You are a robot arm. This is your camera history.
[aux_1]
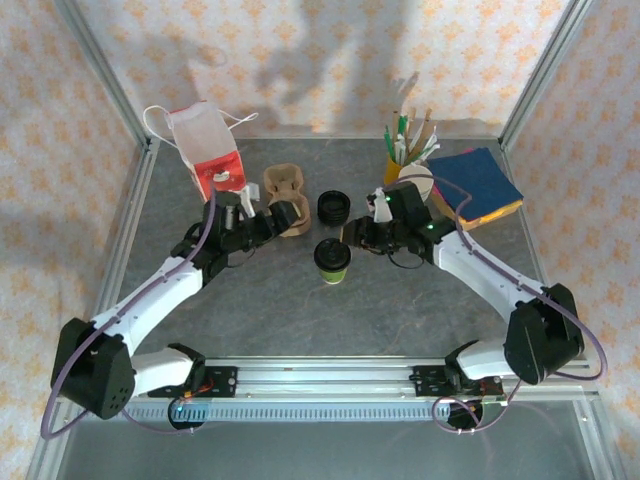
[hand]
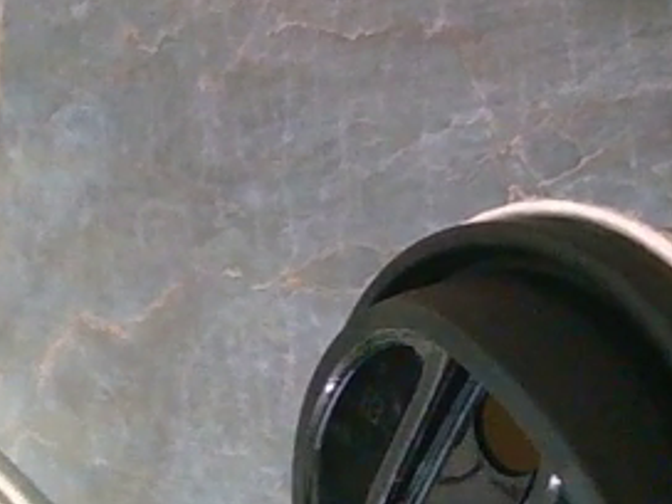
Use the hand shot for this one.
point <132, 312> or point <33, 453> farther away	point <33, 453>
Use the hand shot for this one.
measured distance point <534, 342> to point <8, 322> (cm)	55.9
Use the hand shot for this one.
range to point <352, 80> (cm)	35.7
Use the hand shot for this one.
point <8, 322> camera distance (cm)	63.5
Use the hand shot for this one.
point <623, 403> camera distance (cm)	11.7
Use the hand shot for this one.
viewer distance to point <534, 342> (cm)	12.4
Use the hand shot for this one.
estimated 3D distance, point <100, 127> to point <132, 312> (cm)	10.0
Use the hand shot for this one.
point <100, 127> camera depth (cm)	52.5
